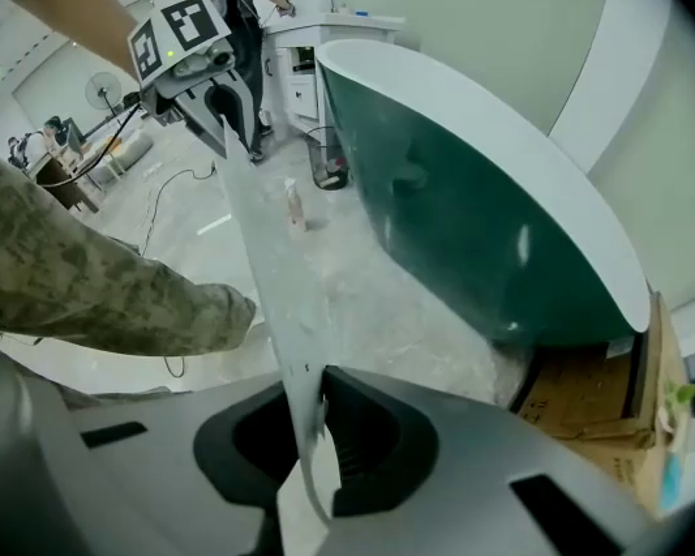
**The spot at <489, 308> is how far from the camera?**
59.3 cm

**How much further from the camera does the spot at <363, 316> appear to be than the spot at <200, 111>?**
62.2 cm

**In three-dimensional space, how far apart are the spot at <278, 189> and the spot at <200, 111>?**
98.2 cm

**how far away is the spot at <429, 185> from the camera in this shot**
44.6 cm

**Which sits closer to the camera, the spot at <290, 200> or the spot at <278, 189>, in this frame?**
the spot at <290, 200>

